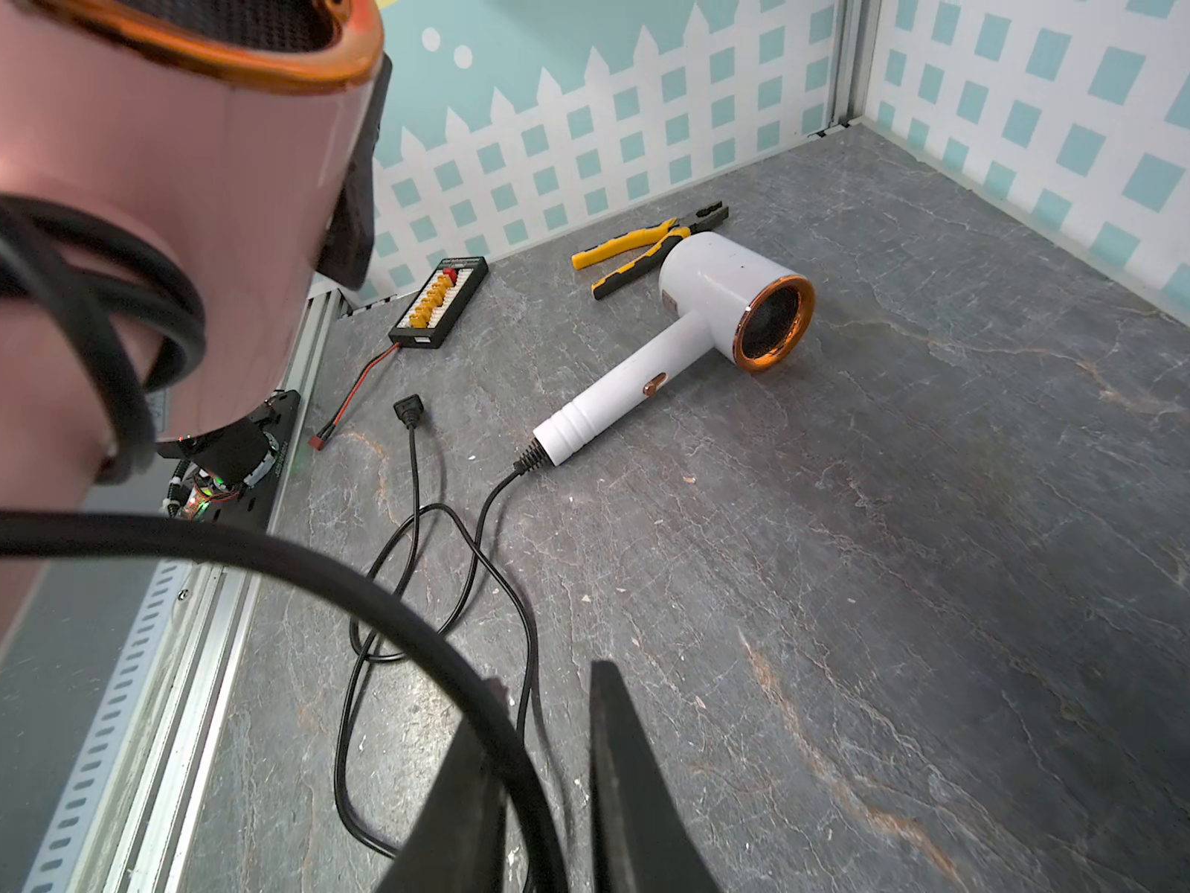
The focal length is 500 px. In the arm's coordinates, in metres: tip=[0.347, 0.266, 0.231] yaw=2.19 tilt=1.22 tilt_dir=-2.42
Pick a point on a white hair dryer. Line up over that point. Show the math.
White hair dryer: pixel (724, 301)
Where the gripper would land: (541, 717)
Gap right in the picture ≈ 0.103 m
Gap up in the picture ≈ 0.302 m
Picture right, in the arm's axes = (cos(yaw), sin(yaw)) = (cos(2.19), sin(2.19)) = (-0.580, 0.814)
Picture up, in the arm's axes = (-sin(yaw), cos(yaw)) = (-0.814, -0.580)
Move = gap right · picture right + gap up · picture up = 0.103 · (-0.580, 0.814) + 0.302 · (-0.814, -0.580) = (-0.306, -0.091) m
Goal = tip + move = (0.347, 0.266) + (-0.306, -0.091) = (0.041, 0.175) m
Length of the move = √((-0.306)² + (-0.091)²) = 0.319 m
Lined up already (within 0.02 m)? 0.319 ≥ 0.02, so no
